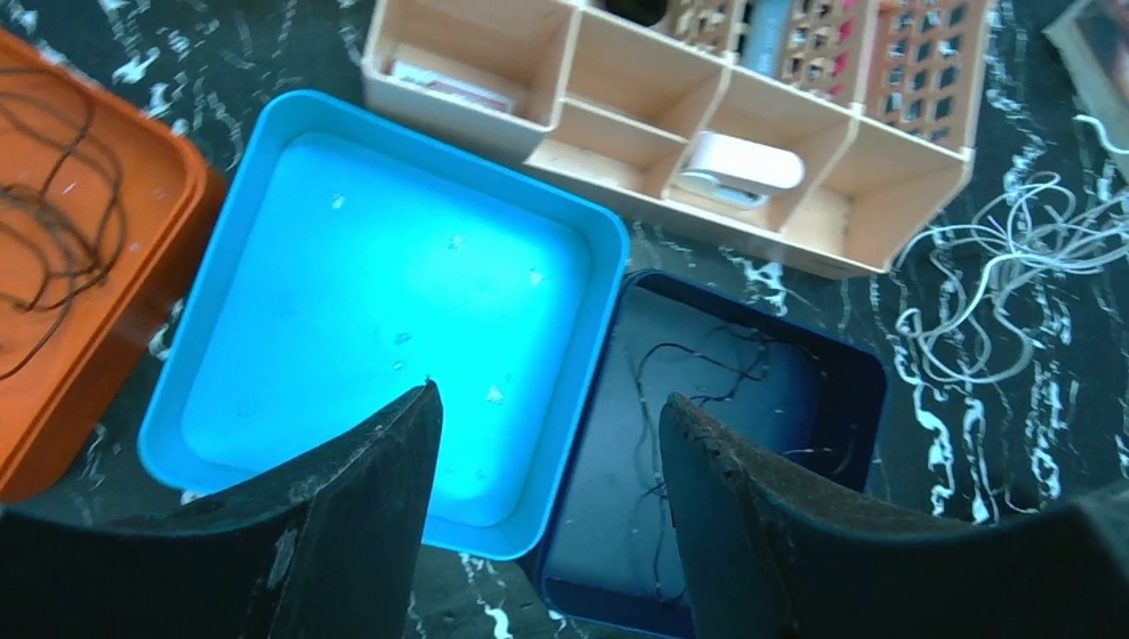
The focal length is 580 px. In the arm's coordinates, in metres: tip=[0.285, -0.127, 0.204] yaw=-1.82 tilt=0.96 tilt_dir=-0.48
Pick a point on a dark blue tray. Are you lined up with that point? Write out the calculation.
Dark blue tray: at (851, 386)
Spot straight below the gripper: (449, 371)
Error right in the image ≈ 0.251 m
Error up in the image ≈ -0.012 m
Image right, in the arm's axes = (cos(yaw), sin(yaw)) = (cos(-1.82), sin(-1.82)) = (-0.247, -0.969)
Image up, in the arm's axes = (-sin(yaw), cos(yaw)) = (0.969, -0.247)
Move = error right * image right + error up * image up = 0.251 * (-0.247, -0.969) + (-0.012) * (0.969, -0.247) = (-0.074, -0.240) m
Target = tip + move = (0.285, -0.127) + (-0.074, -0.240) = (0.211, -0.367) m
Length of the move = sqrt((-0.074)^2 + (-0.240)^2) = 0.251 m
Lined up (within 0.02 m)? 0.251 >= 0.02, so no
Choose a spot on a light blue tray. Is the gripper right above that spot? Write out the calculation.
Light blue tray: at (386, 306)
Spot straight below the gripper: (449, 371)
Error right in the image ≈ -0.035 m
Error up in the image ≈ 0.036 m
Image right, in the arm's axes = (cos(yaw), sin(yaw)) = (cos(-1.82), sin(-1.82)) = (-0.247, -0.969)
Image up, in the arm's axes = (-sin(yaw), cos(yaw)) = (0.969, -0.247)
Move = error right * image right + error up * image up = -0.035 * (-0.247, -0.969) + 0.036 * (0.969, -0.247) = (0.044, 0.025) m
Target = tip + move = (0.285, -0.127) + (0.044, 0.025) = (0.329, -0.102) m
Length of the move = sqrt(0.044^2 + 0.025^2) = 0.051 m
Lined up (within 0.02 m)? 0.051 >= 0.02, so no
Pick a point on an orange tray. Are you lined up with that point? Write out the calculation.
Orange tray: at (147, 265)
Spot straight below the gripper: (449, 371)
Error right in the image ≈ -0.135 m
Error up in the image ≈ 0.047 m
Image right, in the arm's axes = (cos(yaw), sin(yaw)) = (cos(-1.82), sin(-1.82)) = (-0.247, -0.969)
Image up, in the arm's axes = (-sin(yaw), cos(yaw)) = (0.969, -0.247)
Move = error right * image right + error up * image up = -0.135 * (-0.247, -0.969) + 0.047 * (0.969, -0.247) = (0.079, 0.119) m
Target = tip + move = (0.285, -0.127) + (0.079, 0.119) = (0.364, -0.008) m
Length of the move = sqrt(0.079^2 + 0.119^2) = 0.143 m
Lined up (within 0.02 m)? 0.143 >= 0.02, so no
